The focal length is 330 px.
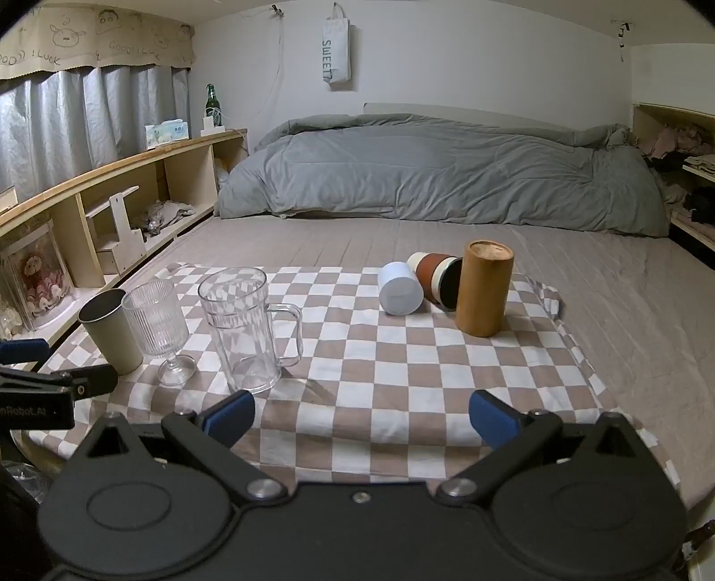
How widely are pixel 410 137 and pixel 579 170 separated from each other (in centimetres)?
74.3

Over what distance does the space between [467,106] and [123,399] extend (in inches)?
61.62

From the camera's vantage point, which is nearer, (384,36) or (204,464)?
(204,464)

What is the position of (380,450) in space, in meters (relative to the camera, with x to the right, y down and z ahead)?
(0.017, 0.146, 0.325)

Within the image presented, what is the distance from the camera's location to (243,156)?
4.609ft

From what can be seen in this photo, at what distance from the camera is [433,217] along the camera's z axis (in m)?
1.104

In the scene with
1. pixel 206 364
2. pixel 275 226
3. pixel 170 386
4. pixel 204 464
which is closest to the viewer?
pixel 204 464

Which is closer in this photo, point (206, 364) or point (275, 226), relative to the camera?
point (206, 364)

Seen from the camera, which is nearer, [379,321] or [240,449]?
[240,449]

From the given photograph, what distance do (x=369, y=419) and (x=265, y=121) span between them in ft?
4.843

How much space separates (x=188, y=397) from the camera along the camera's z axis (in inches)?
13.95

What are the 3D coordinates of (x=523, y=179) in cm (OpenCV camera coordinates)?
(59.5, -49.3, 108.0)

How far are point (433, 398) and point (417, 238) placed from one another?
2.285ft

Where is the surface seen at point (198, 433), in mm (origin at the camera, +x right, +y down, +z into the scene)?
(-42, 31, 72)

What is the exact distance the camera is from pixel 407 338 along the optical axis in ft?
1.461

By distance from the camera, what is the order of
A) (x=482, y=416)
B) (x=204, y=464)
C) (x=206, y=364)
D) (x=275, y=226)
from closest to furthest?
(x=204, y=464), (x=482, y=416), (x=206, y=364), (x=275, y=226)

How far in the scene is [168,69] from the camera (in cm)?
100.4

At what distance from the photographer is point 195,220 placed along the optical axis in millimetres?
1049

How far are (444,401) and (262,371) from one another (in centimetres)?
20.6

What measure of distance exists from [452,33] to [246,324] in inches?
59.34

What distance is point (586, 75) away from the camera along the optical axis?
3.365ft

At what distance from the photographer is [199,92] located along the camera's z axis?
1.230 metres

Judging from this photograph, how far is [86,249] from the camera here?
1.892ft
